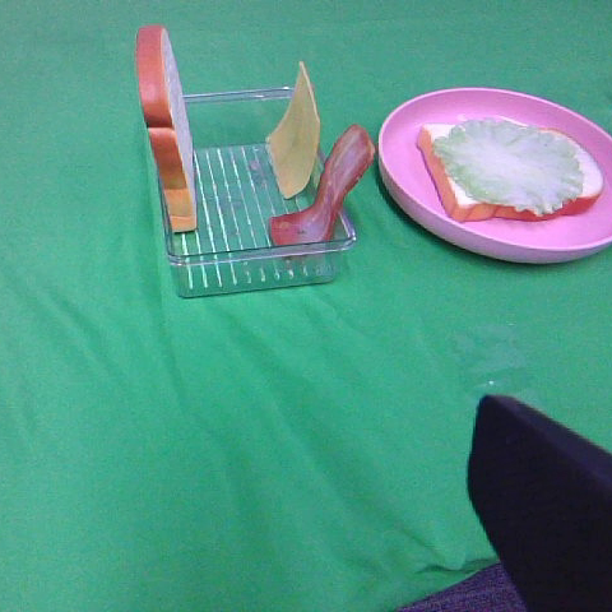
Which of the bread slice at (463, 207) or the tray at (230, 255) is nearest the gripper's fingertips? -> The tray
